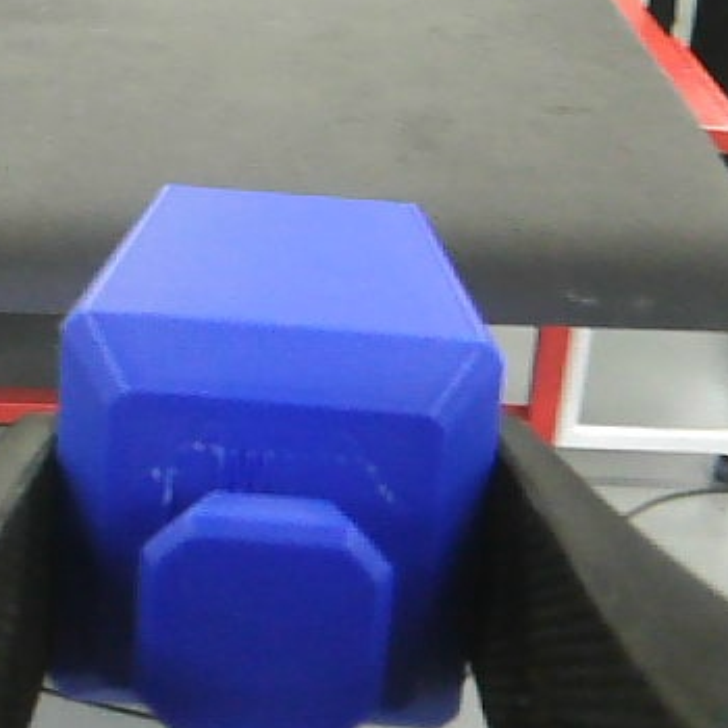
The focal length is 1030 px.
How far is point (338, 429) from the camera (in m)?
0.092
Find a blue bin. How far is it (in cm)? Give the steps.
Position in the image: (281, 360)
Opposite edges: (56, 451), (486, 482)
Size in the image = √((486 - 56)² + (482 - 451)²) = 431 px
Physical size ≈ 4.2 cm
Depth = focal length · physical size / size in the image = 1030 · 4.2 / 431 = 10.0 cm
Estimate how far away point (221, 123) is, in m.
0.835
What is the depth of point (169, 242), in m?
0.126
